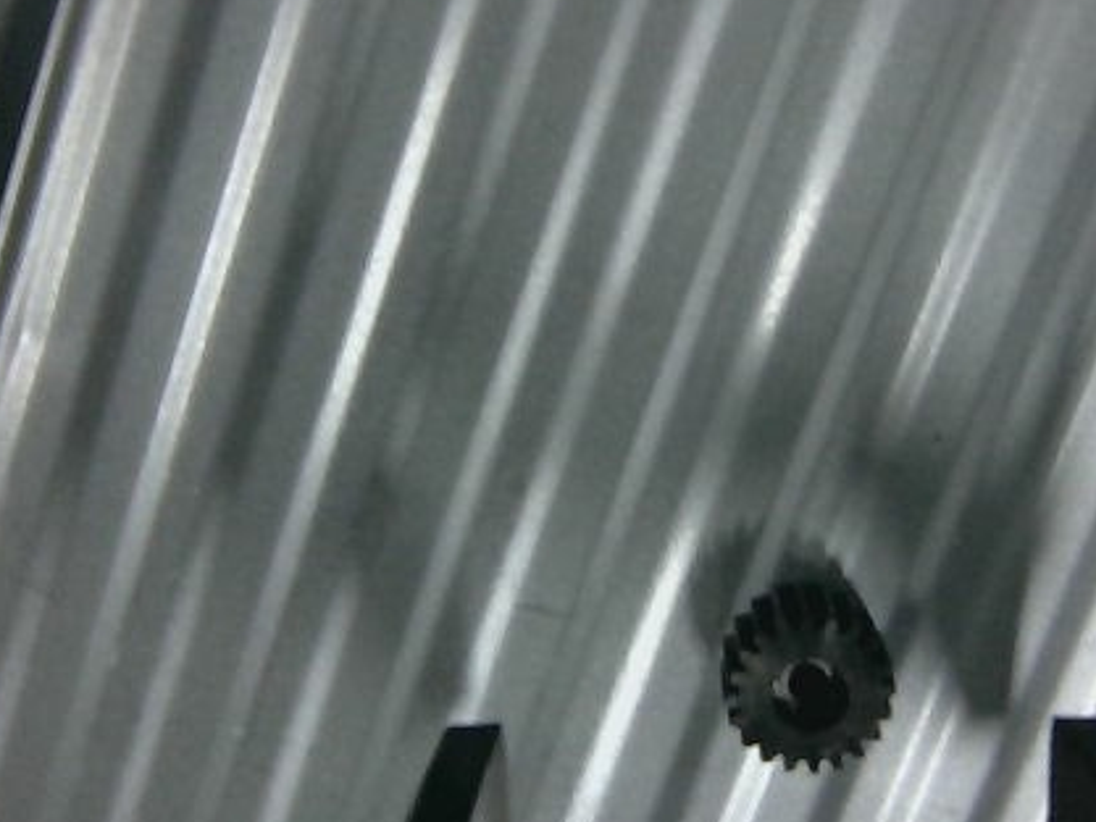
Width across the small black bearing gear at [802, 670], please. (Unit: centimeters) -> Approximately 2.1 cm.
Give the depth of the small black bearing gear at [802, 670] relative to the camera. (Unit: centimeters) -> Approximately 15.6 cm.
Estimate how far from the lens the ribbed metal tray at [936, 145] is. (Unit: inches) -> Approximately 6.1 in.
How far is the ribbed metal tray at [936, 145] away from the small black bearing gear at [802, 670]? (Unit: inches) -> Approximately 2.7 in.
